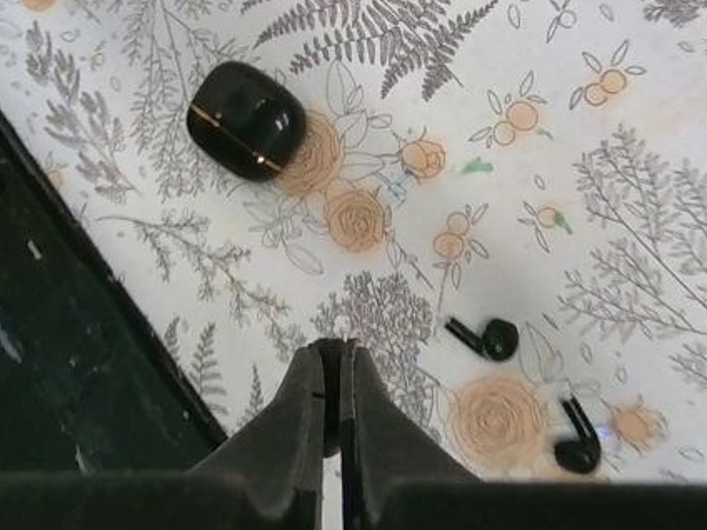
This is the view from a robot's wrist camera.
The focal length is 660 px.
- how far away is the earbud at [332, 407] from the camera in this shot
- 0.109 m.
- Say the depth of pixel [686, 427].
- 0.255 m.
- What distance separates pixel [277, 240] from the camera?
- 0.304 m.
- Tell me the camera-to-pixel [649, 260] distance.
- 0.258 m.
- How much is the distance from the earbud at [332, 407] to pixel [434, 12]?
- 0.220 m.
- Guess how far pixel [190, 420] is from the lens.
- 0.323 m.
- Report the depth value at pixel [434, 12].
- 0.281 m.
